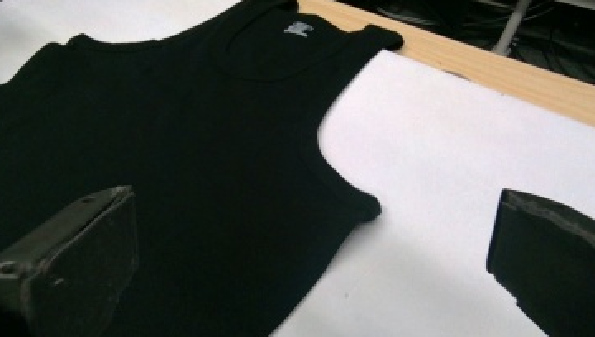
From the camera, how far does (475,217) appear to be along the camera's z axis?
25.1 cm

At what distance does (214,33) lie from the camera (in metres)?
0.401

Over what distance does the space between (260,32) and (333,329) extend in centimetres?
32.4

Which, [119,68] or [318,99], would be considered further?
[119,68]

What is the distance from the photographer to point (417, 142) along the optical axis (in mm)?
296

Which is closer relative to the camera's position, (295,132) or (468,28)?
(295,132)

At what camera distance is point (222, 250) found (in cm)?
23.3

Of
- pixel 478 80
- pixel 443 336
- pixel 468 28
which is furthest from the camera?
pixel 468 28

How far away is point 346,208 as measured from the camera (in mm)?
249

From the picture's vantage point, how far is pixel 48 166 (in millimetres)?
280

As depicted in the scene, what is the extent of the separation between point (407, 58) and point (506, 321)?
0.257 m

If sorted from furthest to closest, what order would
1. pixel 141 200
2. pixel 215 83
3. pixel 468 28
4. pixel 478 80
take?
1. pixel 468 28
2. pixel 478 80
3. pixel 215 83
4. pixel 141 200

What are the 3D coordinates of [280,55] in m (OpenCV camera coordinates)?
(-0.019, -0.118, 0.376)

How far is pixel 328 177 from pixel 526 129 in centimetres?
17.3

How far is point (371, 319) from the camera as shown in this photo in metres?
0.207

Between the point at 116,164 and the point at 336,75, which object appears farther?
the point at 336,75

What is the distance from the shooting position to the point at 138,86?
34.3 centimetres

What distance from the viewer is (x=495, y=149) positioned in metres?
0.290

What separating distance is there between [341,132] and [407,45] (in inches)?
7.54

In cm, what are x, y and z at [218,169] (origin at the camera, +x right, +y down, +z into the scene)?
(-6.1, 0.1, 27.5)

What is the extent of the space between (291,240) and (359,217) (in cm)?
4.8

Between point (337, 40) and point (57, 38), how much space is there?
0.332 metres

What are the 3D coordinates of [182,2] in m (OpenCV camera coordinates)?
(-0.150, -0.217, 0.459)
